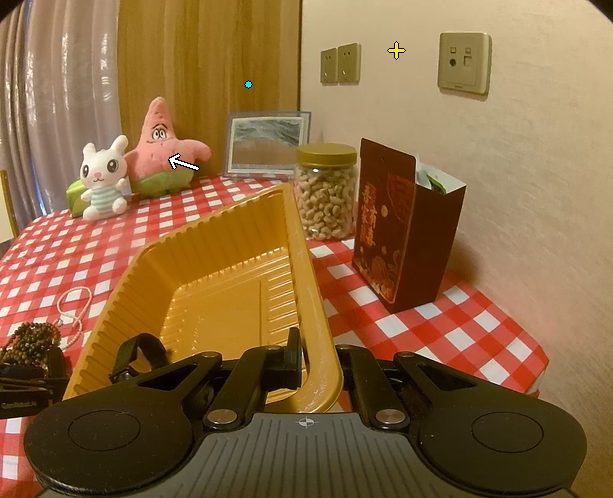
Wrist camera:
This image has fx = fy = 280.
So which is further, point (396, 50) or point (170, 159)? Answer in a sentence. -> That's point (170, 159).
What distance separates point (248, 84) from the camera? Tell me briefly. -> Around 63.7 centimetres.
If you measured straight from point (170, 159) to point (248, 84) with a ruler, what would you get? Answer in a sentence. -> That's roughly 29.2 centimetres.
